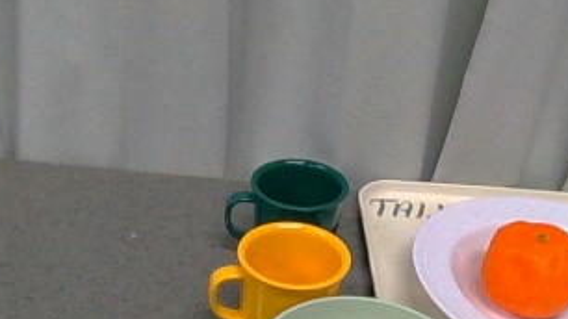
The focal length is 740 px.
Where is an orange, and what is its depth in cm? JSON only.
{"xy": [531, 266], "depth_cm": 52.8}
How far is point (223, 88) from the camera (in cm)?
67.1
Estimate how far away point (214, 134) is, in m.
0.70
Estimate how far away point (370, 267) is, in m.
0.60
